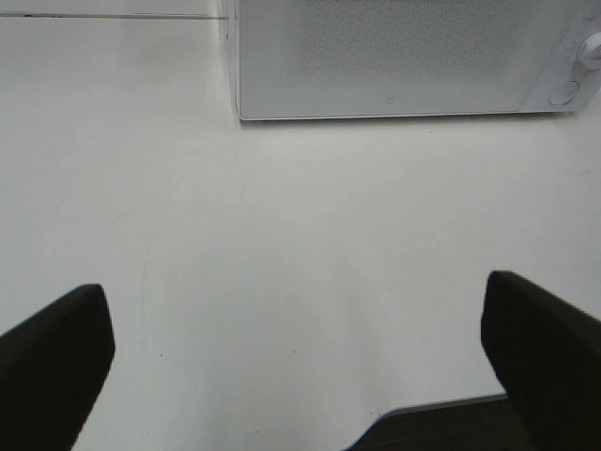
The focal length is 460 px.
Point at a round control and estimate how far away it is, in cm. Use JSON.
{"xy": [589, 52], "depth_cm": 50.1}
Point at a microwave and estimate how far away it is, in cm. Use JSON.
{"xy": [307, 58], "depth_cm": 46.8}
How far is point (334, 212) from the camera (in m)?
0.466
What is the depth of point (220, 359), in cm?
36.3
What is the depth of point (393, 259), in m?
0.436
